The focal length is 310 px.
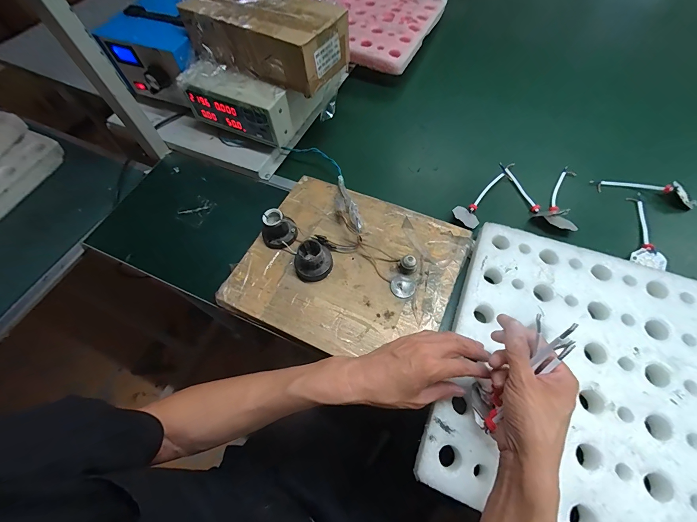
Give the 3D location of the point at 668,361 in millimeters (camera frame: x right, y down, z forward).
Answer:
(401, 126, 387)

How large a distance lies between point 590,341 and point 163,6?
3.423ft

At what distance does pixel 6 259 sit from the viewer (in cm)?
58.2

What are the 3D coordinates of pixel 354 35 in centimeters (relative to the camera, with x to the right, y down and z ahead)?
(1.3, -52.1, 71.1)

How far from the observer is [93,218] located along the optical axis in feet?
1.993

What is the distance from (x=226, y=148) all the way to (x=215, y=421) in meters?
0.511

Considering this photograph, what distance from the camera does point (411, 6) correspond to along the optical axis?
2.625ft

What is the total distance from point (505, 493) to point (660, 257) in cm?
45.1

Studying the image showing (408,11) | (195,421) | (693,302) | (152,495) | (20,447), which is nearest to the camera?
(20,447)

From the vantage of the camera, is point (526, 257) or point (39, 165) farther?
point (39, 165)

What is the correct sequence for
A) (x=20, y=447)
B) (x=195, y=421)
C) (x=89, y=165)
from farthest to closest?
(x=89, y=165) > (x=195, y=421) > (x=20, y=447)

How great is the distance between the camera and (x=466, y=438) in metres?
0.362

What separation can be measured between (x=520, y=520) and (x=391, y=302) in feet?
0.883

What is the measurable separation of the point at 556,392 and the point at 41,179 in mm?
944

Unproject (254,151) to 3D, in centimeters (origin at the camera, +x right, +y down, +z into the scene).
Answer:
(-19.0, -22.0, 62.0)

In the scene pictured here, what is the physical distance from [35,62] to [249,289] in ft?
2.988

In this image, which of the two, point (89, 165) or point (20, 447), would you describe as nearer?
point (20, 447)

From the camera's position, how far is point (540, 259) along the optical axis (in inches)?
18.07

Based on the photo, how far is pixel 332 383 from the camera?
13.63 inches

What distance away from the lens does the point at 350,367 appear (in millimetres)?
354

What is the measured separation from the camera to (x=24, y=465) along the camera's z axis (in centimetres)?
22.0

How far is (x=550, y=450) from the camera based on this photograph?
26.7 centimetres
